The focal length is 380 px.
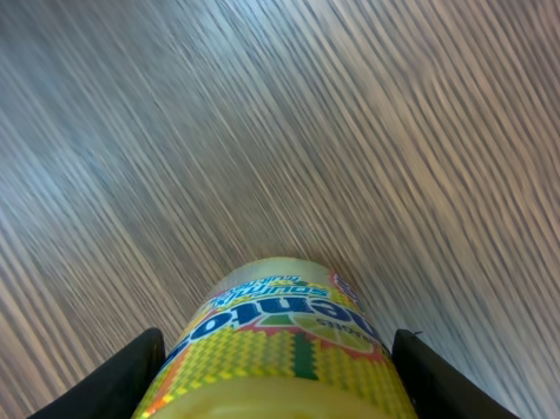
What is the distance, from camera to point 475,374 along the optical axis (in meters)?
0.13

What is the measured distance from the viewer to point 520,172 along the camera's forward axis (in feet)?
0.39

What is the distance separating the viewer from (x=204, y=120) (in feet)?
0.41

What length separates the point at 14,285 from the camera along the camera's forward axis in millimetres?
140

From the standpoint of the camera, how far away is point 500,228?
12.1 cm

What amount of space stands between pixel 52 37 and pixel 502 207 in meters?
0.16

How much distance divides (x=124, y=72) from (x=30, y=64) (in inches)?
1.31

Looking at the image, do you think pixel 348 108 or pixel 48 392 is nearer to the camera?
pixel 348 108

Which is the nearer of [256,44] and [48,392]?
[256,44]

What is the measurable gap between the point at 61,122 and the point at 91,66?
22 mm

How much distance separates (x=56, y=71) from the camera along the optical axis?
0.13 metres

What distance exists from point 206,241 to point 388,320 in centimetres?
6.7

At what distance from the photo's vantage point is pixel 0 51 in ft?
0.42

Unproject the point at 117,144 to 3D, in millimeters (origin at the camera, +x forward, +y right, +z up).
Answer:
(129, -55, 22)

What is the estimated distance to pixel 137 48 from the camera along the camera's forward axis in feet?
0.41

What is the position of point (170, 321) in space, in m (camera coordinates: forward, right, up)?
(0.136, -0.039, -0.040)

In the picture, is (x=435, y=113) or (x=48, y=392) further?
(x=48, y=392)

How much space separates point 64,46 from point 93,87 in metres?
0.02

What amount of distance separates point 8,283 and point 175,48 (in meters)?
0.10

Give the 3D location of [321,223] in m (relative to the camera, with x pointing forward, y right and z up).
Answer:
(0.126, 0.014, -0.004)

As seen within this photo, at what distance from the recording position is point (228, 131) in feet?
0.41
